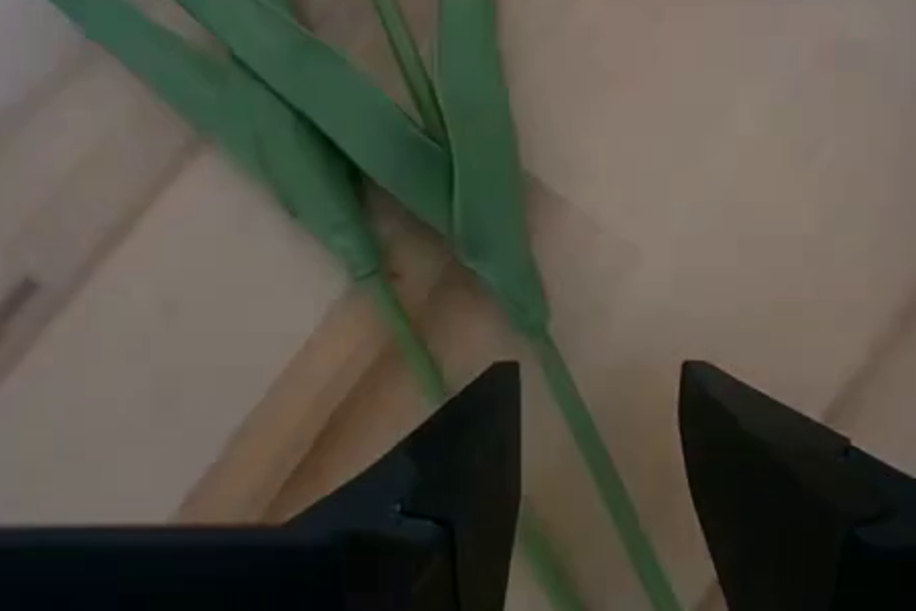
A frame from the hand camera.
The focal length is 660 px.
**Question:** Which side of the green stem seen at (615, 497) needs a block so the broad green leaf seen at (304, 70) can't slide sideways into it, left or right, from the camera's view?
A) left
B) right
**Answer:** A

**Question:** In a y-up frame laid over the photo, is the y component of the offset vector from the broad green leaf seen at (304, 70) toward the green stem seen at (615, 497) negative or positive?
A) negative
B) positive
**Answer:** A

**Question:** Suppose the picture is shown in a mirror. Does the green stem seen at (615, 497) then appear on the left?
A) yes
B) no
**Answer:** A

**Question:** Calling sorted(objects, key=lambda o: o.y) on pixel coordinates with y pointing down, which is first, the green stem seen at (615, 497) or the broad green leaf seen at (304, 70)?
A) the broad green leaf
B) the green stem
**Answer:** A

